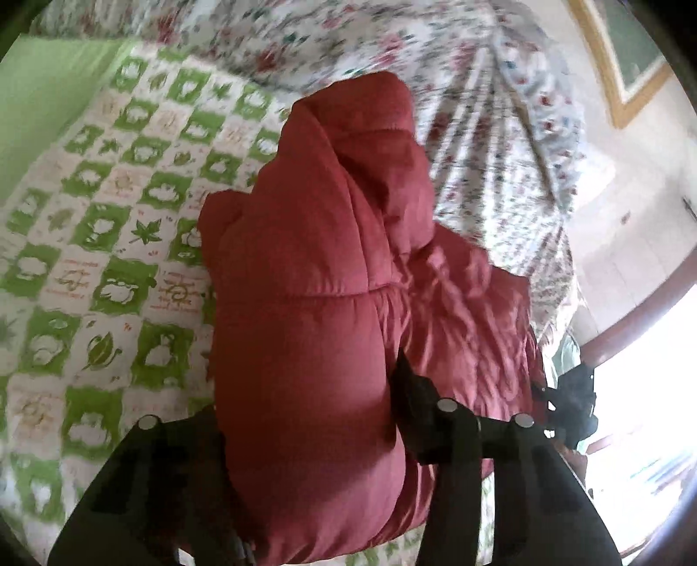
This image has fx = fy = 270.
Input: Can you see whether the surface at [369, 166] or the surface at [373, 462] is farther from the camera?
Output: surface at [369, 166]
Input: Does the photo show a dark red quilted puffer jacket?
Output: yes
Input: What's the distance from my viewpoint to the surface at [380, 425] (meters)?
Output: 0.083
